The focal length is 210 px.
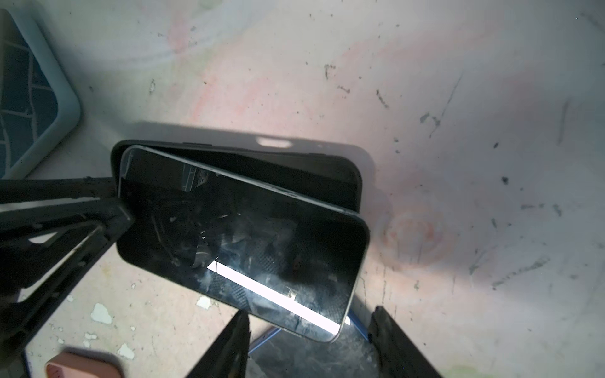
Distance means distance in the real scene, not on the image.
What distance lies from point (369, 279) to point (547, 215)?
0.297 ft

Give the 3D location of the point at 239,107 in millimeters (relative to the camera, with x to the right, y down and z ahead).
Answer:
(-39, -48, 123)

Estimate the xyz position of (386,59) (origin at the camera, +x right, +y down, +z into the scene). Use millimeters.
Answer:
(38, -63, 105)

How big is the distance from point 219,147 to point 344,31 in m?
0.089

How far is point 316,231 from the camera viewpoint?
10.4 centimetres

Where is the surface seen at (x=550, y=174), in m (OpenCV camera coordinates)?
(0.114, -0.010, 0.100)

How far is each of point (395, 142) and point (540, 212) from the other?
7.6 centimetres

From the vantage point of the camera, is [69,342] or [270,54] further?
[69,342]

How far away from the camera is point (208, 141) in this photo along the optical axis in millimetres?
130

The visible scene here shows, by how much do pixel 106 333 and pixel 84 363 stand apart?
3.4cm

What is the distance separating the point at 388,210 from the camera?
116 mm

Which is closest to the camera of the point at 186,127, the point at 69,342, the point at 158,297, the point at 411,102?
the point at 411,102

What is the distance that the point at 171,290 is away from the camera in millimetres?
155

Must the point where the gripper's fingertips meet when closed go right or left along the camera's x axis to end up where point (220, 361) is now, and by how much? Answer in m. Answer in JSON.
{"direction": "left", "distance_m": 0.027}

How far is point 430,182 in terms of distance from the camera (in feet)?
0.361

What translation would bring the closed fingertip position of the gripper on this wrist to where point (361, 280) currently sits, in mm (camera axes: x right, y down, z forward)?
(33, -5, 32)

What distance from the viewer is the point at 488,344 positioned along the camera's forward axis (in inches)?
4.66

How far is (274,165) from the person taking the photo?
0.390 feet

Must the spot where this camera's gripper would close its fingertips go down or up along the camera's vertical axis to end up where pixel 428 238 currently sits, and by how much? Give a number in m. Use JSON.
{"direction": "up", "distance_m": 0.030}

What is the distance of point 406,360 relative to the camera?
2.42 inches

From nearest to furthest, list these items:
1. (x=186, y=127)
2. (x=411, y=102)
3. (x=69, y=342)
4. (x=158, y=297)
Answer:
1. (x=411, y=102)
2. (x=186, y=127)
3. (x=158, y=297)
4. (x=69, y=342)

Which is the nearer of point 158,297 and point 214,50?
point 214,50

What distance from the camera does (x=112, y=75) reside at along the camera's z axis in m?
0.135

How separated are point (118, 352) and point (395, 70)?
0.279 m

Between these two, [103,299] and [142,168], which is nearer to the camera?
[142,168]

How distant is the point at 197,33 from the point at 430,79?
0.127 meters

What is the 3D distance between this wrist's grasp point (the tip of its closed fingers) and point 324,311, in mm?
17
